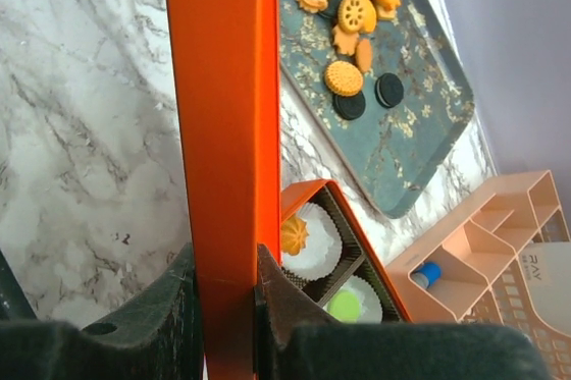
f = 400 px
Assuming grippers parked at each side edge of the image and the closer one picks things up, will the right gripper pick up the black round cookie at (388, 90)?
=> yes
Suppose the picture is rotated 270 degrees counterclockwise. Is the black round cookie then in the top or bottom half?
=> bottom
